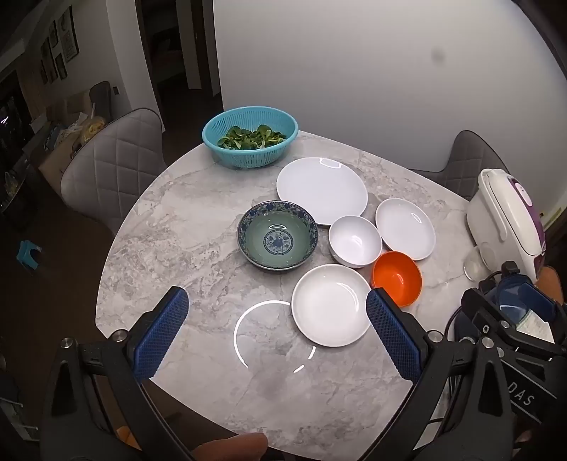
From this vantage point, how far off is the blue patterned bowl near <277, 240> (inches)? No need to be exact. Approx. 17 in.
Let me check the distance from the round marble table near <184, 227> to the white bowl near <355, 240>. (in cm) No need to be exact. Approx. 37 cm.
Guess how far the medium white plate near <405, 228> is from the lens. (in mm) Approx. 470 mm.
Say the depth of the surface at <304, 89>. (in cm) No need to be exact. Approx. 92 cm.
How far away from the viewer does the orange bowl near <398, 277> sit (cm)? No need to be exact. Approx. 39 cm.
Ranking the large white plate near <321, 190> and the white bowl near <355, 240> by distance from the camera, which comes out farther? The large white plate.
